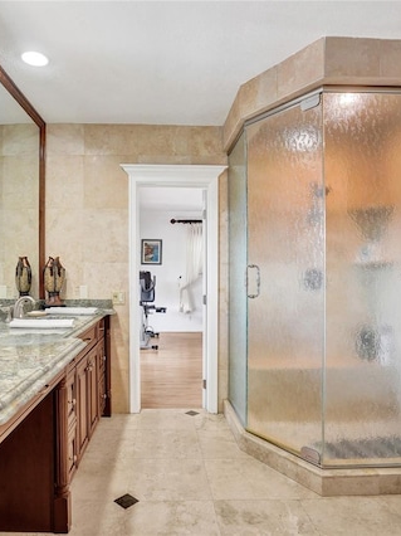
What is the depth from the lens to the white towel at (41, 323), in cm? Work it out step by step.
Edge pixels: (8, 323), (74, 323)
True size across the line of sight ≈ 39.9 cm
Size in the image = 74 − 8 = 66 px
Focal length ≈ 360 px
Depth = focal length × true size / size in the image = 360 × 39.9 / 66 = 217.6 cm
